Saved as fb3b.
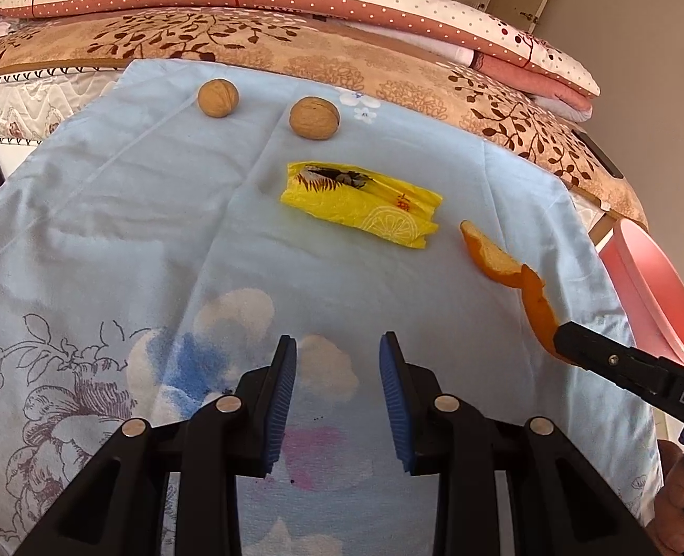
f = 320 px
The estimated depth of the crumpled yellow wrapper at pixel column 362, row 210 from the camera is 173 mm.
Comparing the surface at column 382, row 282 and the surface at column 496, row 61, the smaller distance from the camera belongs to the surface at column 382, row 282.
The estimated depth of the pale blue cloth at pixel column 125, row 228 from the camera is 144 mm.
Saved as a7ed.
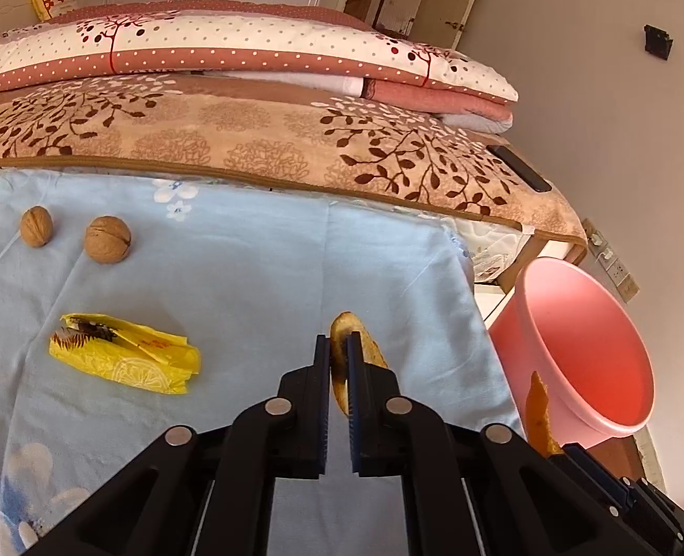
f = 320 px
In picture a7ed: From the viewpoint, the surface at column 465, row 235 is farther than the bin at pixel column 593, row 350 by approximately 189 mm.
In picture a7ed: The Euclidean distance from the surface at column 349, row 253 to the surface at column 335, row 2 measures 3033 mm.
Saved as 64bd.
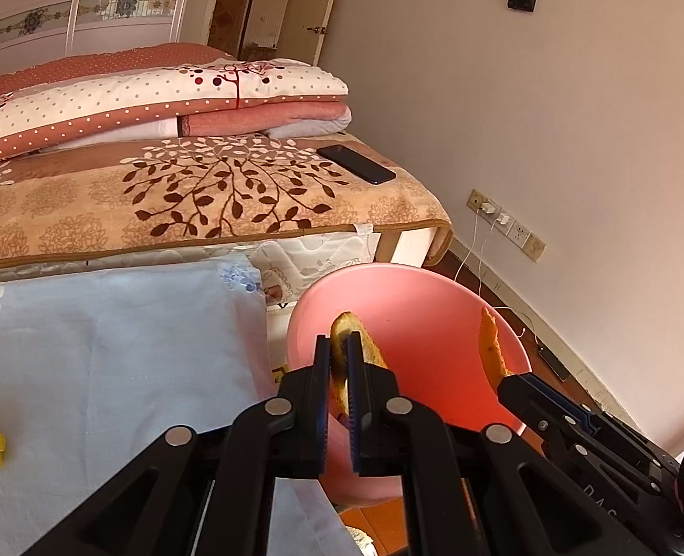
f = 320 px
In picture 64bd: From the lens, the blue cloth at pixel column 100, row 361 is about 202 mm away.
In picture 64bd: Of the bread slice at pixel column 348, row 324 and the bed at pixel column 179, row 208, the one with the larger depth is the bed.
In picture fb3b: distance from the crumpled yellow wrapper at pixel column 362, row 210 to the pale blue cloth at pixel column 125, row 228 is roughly 132 mm
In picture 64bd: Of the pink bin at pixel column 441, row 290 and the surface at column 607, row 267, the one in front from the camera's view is the pink bin at pixel column 441, row 290.
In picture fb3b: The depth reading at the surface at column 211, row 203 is 172 mm.
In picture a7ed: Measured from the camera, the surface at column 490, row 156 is 553 mm away.
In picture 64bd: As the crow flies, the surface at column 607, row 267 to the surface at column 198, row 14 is 3309 mm.
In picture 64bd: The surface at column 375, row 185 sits 547 mm from the camera.
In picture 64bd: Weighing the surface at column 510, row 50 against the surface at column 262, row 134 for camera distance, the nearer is the surface at column 262, row 134.
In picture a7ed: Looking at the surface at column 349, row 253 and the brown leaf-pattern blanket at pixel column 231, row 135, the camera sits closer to the surface at column 349, row 253.
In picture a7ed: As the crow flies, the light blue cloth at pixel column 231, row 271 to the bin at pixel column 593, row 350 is 438 mm.
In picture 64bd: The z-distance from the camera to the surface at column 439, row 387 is 375 mm.
